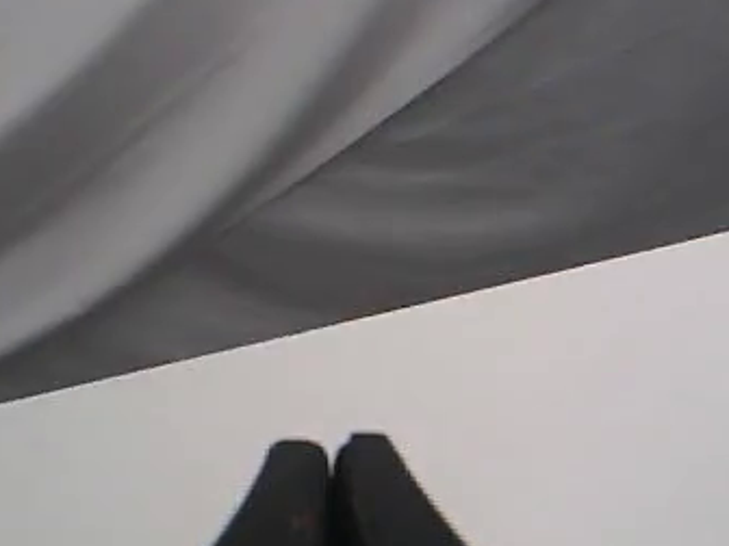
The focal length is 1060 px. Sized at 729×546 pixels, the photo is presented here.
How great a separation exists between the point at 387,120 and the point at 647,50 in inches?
12.50

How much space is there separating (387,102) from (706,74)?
39.6 cm

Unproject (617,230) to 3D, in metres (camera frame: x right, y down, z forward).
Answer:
(0.336, -0.056, 1.440)

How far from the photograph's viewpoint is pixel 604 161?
1.377 meters

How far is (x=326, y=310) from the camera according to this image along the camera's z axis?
1433mm

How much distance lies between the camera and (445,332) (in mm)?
816

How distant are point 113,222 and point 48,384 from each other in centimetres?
28.0

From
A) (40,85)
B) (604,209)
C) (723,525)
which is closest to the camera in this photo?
(723,525)

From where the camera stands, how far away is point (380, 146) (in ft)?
4.234

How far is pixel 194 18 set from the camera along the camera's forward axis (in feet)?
3.689

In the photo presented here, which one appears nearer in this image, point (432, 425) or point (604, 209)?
point (432, 425)

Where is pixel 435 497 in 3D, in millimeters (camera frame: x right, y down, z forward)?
(47, 150, 715)

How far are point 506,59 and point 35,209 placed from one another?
1.888 ft

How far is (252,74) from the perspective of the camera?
46.48 inches

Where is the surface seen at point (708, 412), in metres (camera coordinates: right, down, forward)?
(0.221, 0.090, 0.701)

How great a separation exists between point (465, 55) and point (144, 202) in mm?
413

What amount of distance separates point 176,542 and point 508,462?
238 mm

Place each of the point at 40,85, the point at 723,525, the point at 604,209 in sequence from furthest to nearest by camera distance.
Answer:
the point at 604,209 → the point at 40,85 → the point at 723,525

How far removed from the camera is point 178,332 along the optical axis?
4.596ft

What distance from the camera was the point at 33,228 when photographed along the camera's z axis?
4.128ft

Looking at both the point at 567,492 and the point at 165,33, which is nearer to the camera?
the point at 567,492

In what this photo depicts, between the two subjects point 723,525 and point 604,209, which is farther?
point 604,209

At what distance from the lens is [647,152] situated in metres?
1.379
